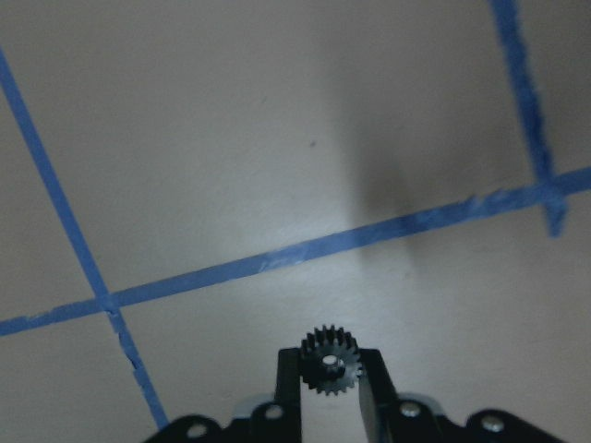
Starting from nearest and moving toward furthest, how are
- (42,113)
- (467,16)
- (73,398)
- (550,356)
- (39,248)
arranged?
1. (467,16)
2. (550,356)
3. (42,113)
4. (39,248)
5. (73,398)

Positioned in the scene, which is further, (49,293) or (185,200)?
(49,293)

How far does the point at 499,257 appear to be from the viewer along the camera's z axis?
186 mm

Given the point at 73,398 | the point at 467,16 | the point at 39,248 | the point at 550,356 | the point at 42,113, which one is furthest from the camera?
the point at 73,398

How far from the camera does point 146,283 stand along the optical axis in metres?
0.232

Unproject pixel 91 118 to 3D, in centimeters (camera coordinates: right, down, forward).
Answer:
(-10.2, -5.1, 21.3)

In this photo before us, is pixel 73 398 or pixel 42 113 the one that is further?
pixel 73 398

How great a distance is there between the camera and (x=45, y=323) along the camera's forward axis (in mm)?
255

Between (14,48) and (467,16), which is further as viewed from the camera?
(14,48)

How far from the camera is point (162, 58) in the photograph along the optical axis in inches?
7.75

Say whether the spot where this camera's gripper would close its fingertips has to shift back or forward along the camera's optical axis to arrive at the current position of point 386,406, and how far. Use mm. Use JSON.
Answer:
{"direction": "back", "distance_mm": 43}

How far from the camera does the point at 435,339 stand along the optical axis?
20.3 cm

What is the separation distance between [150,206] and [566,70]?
0.192 meters

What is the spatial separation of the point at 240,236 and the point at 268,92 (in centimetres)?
7.0

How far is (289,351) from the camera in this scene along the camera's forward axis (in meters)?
0.156

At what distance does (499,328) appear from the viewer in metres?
0.194

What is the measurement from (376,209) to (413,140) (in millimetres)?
34

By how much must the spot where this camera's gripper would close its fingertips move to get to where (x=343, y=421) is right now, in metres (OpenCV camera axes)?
(0.013, 0.048, 0.066)

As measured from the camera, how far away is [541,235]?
0.591 feet

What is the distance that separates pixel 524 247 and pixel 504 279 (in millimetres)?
16

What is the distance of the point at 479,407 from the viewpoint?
0.678 feet

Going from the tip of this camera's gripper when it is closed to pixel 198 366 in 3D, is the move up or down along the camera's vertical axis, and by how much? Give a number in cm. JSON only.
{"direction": "down", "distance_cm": 2.3}

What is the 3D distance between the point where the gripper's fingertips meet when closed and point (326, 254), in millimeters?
61

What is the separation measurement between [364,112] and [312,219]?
5.3cm

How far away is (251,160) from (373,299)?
8.8 centimetres

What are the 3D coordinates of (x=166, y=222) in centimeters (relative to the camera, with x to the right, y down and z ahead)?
(-6.7, 0.1, 21.9)

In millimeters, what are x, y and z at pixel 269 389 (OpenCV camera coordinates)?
(-15, 91, 232)
